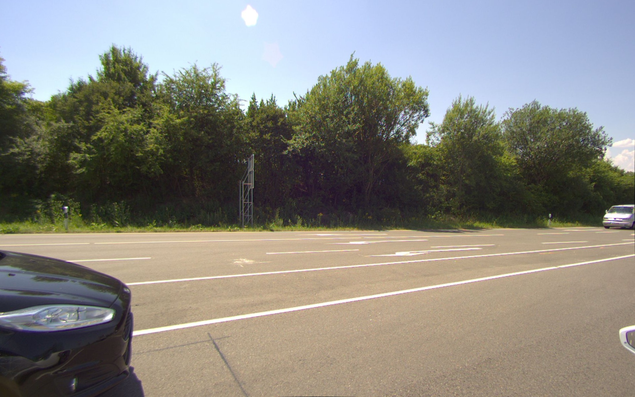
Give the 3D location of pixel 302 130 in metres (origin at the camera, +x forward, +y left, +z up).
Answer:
(22.60, 1.19, 4.67)

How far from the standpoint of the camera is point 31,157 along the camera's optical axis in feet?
58.8

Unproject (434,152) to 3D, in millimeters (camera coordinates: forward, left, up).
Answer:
(28589, -10048, 4115)

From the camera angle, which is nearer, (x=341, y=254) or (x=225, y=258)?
(x=225, y=258)

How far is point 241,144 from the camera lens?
22.3m

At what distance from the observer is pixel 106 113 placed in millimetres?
19348

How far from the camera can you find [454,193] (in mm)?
29184

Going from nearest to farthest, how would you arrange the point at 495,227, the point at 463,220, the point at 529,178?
the point at 495,227 → the point at 463,220 → the point at 529,178

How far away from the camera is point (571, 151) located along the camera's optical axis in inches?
1299

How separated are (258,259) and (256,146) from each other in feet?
50.2

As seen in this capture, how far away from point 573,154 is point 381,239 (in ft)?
96.6

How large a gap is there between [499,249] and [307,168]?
18053mm

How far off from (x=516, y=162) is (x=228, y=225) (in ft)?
101

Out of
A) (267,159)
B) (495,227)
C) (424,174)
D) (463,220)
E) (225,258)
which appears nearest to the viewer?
(225,258)

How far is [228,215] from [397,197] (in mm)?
14348

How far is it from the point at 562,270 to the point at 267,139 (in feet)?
60.7

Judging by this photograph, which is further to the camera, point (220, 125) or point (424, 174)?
point (424, 174)

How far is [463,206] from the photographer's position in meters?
29.9

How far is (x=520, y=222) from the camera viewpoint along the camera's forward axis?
83.3 feet

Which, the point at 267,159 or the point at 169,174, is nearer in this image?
the point at 169,174

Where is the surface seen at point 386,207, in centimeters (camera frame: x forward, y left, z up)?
(2568, -524, -52)

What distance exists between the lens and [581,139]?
31484 millimetres

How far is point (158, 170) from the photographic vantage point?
61.4ft
